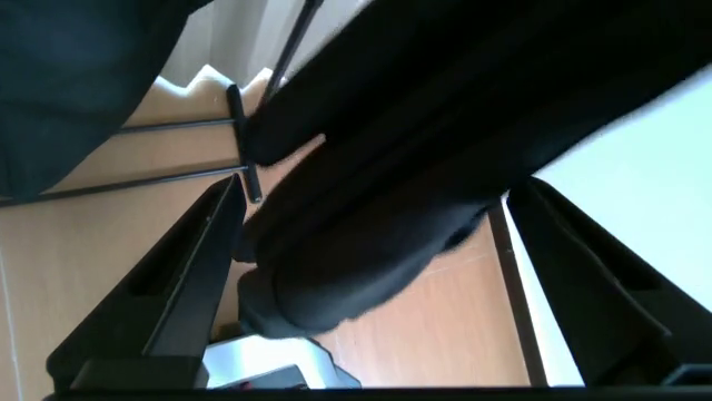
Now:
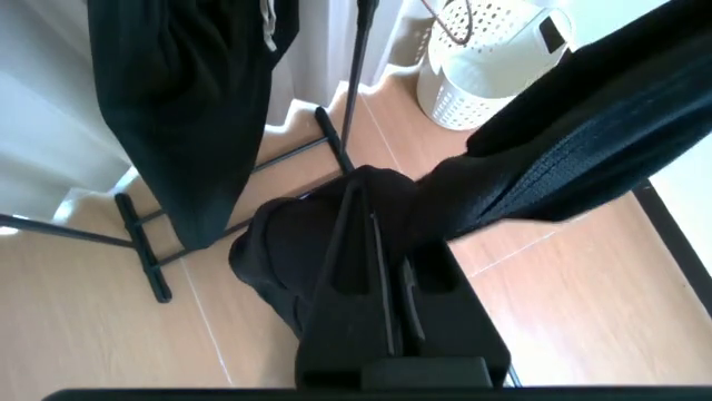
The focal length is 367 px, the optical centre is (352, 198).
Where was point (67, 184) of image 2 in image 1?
out of view
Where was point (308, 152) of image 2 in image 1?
[207, 129]
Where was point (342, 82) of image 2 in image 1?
[265, 69]
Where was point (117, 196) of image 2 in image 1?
out of view
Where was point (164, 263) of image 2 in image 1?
out of view
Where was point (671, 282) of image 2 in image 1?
[508, 338]
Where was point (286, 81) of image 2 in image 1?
[204, 39]
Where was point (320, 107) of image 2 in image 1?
[235, 85]
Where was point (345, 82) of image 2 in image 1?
[269, 69]
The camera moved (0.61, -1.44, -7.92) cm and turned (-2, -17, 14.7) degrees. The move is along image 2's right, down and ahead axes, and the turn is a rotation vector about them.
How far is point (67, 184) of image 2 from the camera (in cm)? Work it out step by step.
In image 1: out of view, so can't triangulate
Depth ≈ 109.9 cm
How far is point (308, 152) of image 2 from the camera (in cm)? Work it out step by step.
In image 1: (207, 129)
Lens distortion: small
Without the rotation = (207, 129) rotated by (2, 17, -14.7) degrees = (308, 144)
Parallax in y = 144 − 152 = -8 px, too small to triangulate
Depth ≈ 136.1 cm
